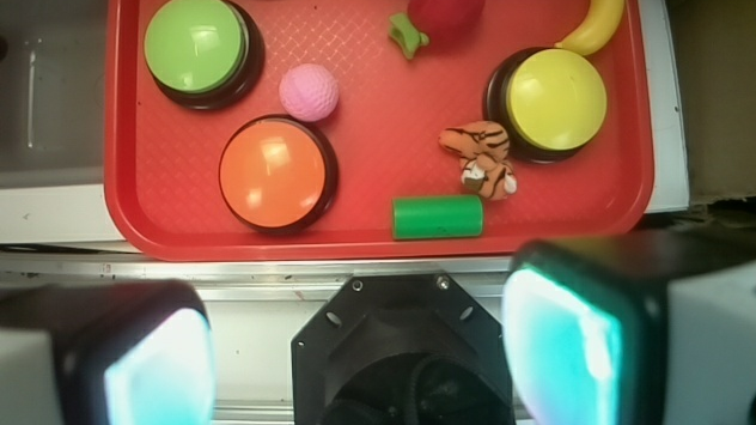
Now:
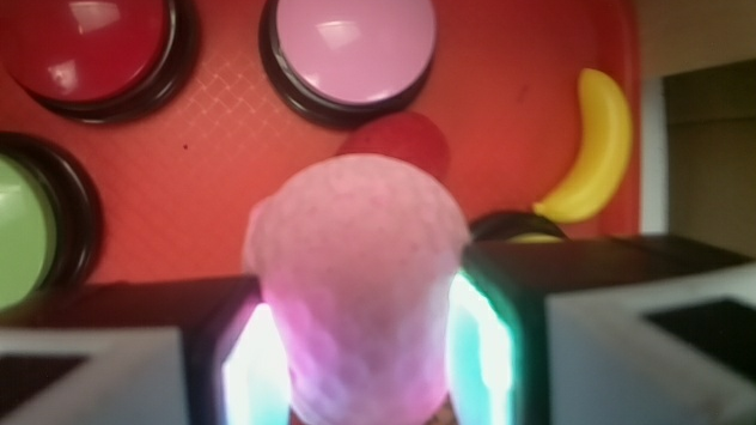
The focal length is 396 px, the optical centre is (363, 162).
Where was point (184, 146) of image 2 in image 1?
[314, 7]
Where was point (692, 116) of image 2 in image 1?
out of view
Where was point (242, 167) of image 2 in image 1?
[349, 19]
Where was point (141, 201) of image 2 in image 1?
[288, 40]
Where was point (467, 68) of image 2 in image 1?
out of view
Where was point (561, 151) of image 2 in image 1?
[576, 13]
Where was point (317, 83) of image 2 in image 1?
out of view
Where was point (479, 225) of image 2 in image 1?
[512, 57]
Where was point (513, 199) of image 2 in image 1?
[540, 45]
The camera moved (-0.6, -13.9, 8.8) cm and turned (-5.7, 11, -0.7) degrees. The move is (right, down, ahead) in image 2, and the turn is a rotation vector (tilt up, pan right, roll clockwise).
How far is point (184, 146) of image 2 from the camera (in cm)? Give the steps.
Match in image 1: (314, 7)
Lens distortion: small
With the camera's turn undone = (314, 7) rotated by (5.7, -11, 0.7) degrees = (232, -50)
Disparity in y = -50 − 146 = -196 px
Pixels from centre = -50 − 162 = -212 px
Depth = (focal length × move down − pixels from centre × move ahead) / disparity = (396 × (-13.9) − (-212) × 8.8) / (-196) = (-5504.4 − (-1865.6)) / (-196) = -3638.8 / (-196) = 18.6 cm
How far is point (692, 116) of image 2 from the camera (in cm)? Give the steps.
Match in image 1: out of view, so can't triangulate
Depth ≈ 24.3 cm
